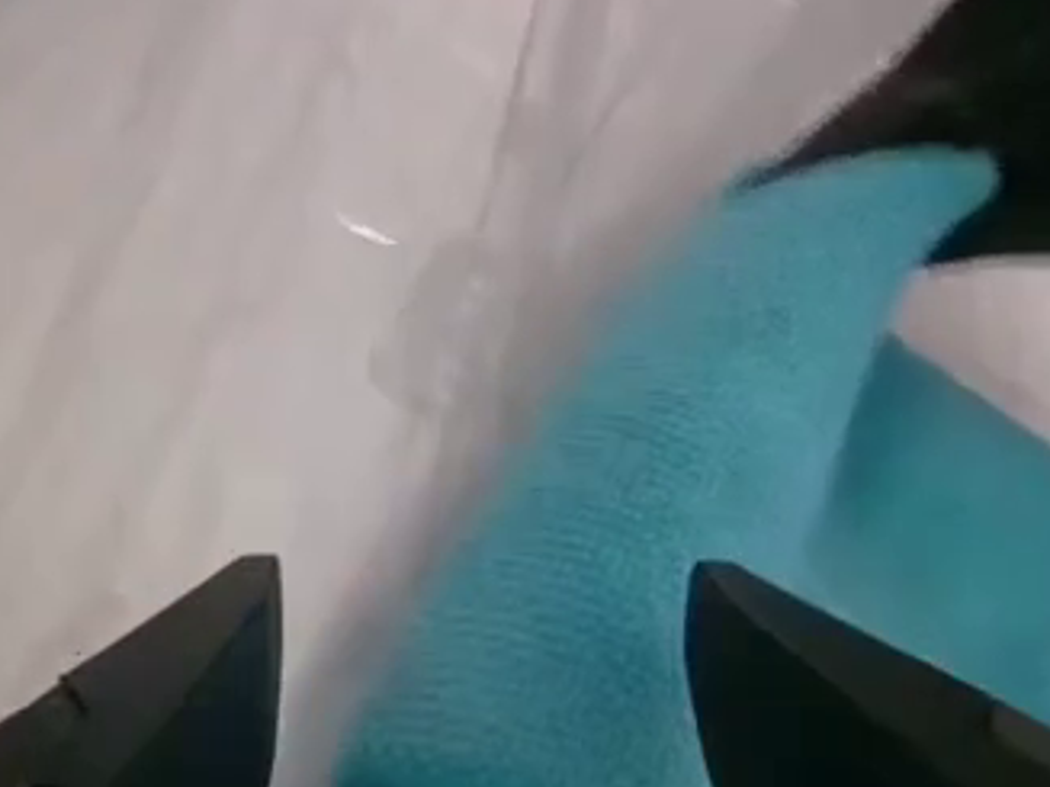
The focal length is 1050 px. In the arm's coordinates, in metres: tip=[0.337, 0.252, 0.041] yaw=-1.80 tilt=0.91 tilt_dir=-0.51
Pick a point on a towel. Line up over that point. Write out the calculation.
Towel: at (756, 441)
Spot straight below the gripper: (387, 667)
Error right in the image ≈ 0.053 m
Error up in the image ≈ 0.035 m
Image right, in the arm's axes = (cos(yaw), sin(yaw)) = (cos(-1.80), sin(-1.80)) = (-0.227, -0.974)
Image up, in the arm's axes = (-sin(yaw), cos(yaw)) = (0.974, -0.227)
Move = error right · image right + error up · image up = 0.053 · (-0.227, -0.974) + 0.035 · (0.974, -0.227) = (0.022, -0.060) m
Goal = tip + move = (0.337, 0.252) + (0.022, -0.060) = (0.359, 0.192) m
Distance to move = √(0.022² + (-0.060)²) = 0.064 m
Already lined up (within 0.02 m)? 0.064 ≥ 0.02, so no
